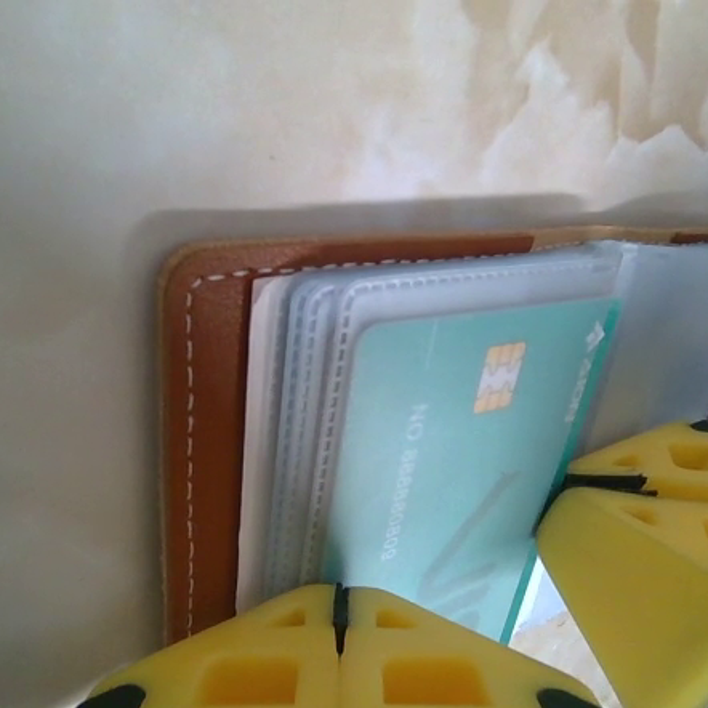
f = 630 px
Q: does the gripper need to shift right to line up with the brown card holder at <209, 276>
True or false?
A: false
Q: sideways + vertical offset from gripper axis to the teal card
[inches] Answer in a sentence.
A: To point right at the teal card, I need to shift 1 inch right and 1 inch up.
